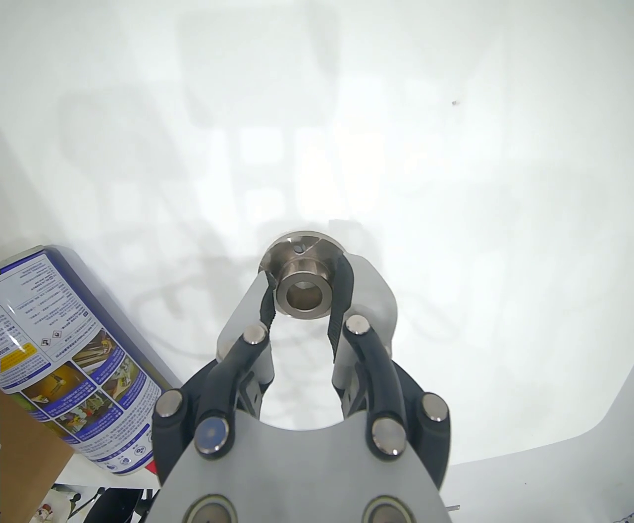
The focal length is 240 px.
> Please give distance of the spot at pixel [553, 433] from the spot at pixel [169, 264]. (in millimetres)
388 mm
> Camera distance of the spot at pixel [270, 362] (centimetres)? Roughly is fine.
9 cm
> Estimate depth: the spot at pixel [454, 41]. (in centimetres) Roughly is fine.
9 cm
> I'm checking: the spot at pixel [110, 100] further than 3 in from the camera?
yep
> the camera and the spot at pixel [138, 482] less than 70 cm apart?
yep
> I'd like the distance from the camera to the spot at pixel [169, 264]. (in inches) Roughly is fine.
6 in
